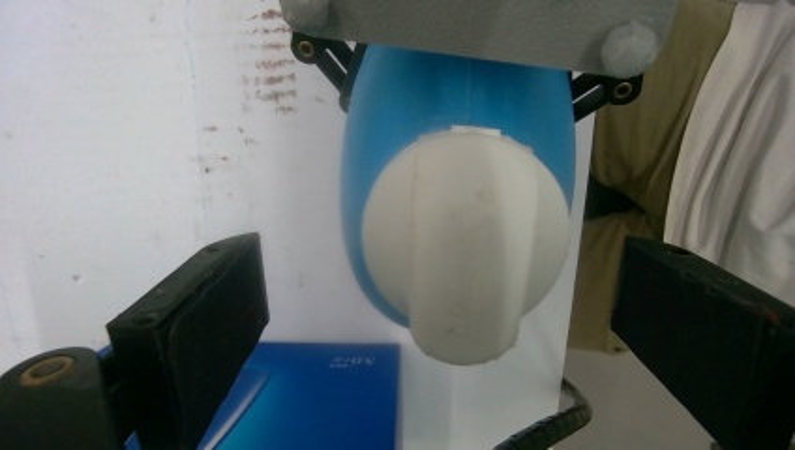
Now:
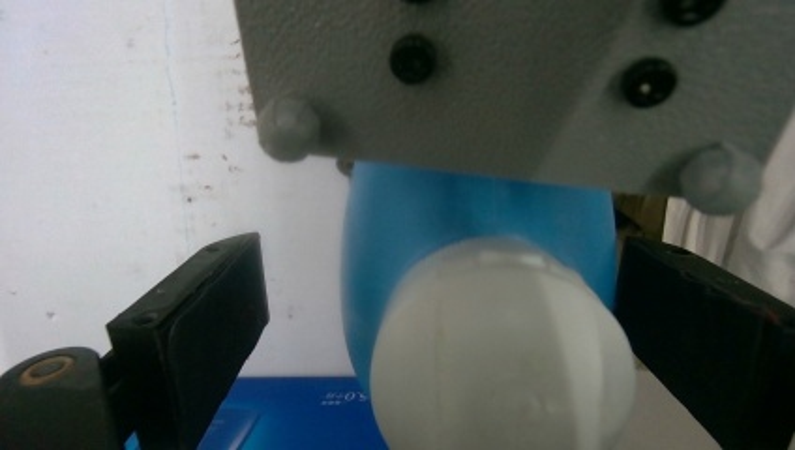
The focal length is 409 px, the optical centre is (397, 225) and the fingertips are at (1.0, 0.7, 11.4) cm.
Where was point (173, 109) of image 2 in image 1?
[192, 82]
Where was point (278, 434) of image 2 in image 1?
[288, 391]
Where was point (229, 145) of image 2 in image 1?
[246, 118]
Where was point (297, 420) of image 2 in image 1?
[305, 380]
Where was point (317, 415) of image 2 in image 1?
[325, 375]
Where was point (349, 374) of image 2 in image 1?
[354, 340]
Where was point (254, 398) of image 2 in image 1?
[265, 360]
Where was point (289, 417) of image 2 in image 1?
[298, 377]
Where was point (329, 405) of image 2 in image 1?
[336, 368]
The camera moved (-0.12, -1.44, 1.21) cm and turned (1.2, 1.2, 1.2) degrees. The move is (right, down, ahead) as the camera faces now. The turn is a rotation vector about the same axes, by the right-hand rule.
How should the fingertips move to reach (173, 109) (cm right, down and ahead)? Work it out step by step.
In image 1: (192, 82)
Lens distortion: small
With the camera's turn undone = (192, 82) rotated by (-1.2, -1.2, -1.2) degrees = (180, 94)
Shift in y = 94 - 109 = -15 px
Pixels from centre = 94 - 225 = -131 px
Depth = (focal length × move down - pixels from centre × move ahead) / shift = (409 × (-1.44) - (-131) × 1.21) / (-15) = (-588.96 - (-158.51)) / (-15) = -430.45 / (-15) = 28.7 cm
Right of the camera ≈ -15.9 cm
Down from the camera ≈ -8.2 cm
Offset = (right, down, depth) - fingertips = (-15.9, -8.2, 28.7) - (1.0, 0.7, 11.4) = (-16.9, -8.9, 17.3) cm
Between the fingers? no
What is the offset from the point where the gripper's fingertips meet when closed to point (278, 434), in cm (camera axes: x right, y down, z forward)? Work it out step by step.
In image 1: (288, 391)
Lens distortion: small
With the camera's turn undone = (288, 391) rotated by (-1.2, -1.2, -1.2) degrees = (281, 404)
Shift in y = 404 - 434 = -30 px
Pixels from centre = 404 - 225 = 179 px
Depth = (focal length × move down - pixels from centre × move ahead) / shift = (409 × (-1.44) - 179 × 1.21) / (-30) = (-588.96 - 216.59) / (-30) = -805.55 / (-30) = 26.9 cm
Right of the camera ≈ -7.9 cm
Down from the camera ≈ 13.9 cm
Offset = (right, down, depth) - fingertips = (-7.9, 13.9, 26.9) - (1.0, 0.7, 11.4) = (-8.9, 13.2, 15.5) cm
Between the fingers? no
